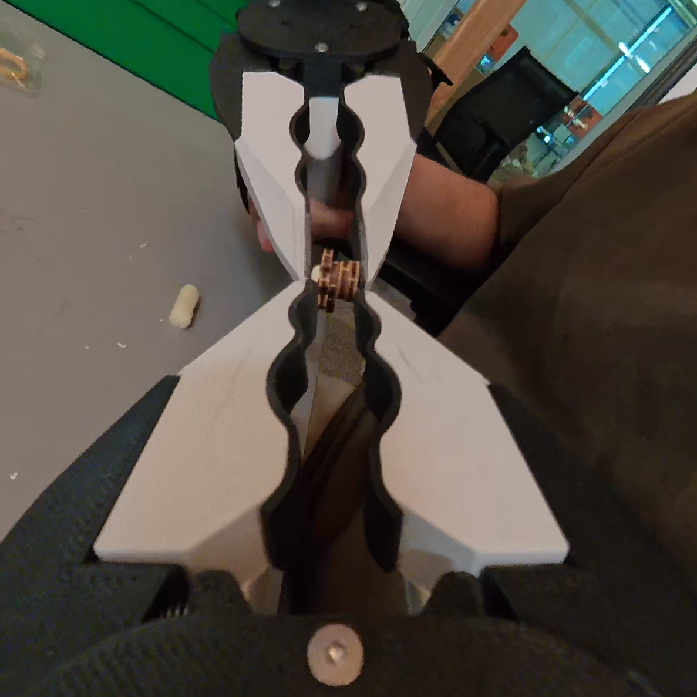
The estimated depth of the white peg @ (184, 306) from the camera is 9 inches.
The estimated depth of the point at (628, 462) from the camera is 8 inches.
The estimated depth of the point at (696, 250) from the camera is 8 inches.
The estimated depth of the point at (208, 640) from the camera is 2 inches.
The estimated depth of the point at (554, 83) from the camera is 80 inches.
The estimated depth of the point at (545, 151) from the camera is 179 inches.
